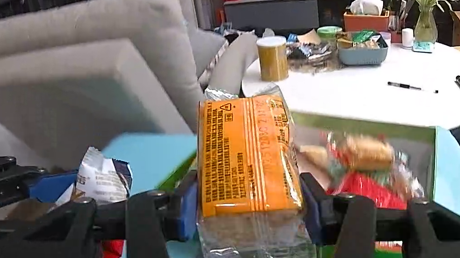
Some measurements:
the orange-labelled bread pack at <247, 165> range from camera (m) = 0.13
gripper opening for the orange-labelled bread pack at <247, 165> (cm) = 4
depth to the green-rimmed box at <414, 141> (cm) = 39
